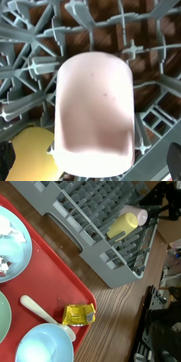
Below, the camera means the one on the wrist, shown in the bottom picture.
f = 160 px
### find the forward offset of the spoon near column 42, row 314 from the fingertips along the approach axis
0.210 m

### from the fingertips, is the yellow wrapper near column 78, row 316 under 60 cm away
yes

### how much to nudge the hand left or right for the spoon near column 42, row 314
left: 0.064 m

